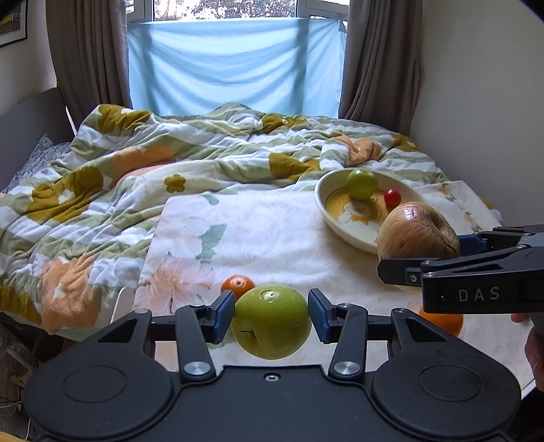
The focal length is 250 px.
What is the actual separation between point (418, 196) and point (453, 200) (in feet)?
0.489

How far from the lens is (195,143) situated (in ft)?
2.760

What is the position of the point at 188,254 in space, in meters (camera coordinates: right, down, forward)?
(-0.104, 0.021, 0.304)

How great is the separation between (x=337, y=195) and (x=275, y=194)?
0.101m

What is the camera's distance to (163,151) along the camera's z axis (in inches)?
30.87

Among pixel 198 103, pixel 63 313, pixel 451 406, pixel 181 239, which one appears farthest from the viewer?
pixel 198 103

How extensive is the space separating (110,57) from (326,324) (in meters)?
1.517

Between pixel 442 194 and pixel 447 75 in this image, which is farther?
pixel 447 75

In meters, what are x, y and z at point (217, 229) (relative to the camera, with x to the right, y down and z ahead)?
(-0.075, -0.011, 0.339)

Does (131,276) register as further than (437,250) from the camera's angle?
Yes

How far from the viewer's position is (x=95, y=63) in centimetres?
85.1

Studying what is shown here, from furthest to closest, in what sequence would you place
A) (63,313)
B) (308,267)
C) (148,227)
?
(148,227) → (63,313) → (308,267)

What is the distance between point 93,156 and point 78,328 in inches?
26.48

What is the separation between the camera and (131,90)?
114.5cm

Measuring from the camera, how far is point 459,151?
899mm

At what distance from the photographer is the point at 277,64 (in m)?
1.221

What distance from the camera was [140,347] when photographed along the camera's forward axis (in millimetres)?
67

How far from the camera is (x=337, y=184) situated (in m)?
0.403

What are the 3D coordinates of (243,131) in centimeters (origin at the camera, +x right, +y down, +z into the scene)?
(-12.3, -45.1, 100.6)

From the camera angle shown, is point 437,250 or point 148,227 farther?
point 148,227

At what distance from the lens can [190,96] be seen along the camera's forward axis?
4.230 feet

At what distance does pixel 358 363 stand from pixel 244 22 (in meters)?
1.569
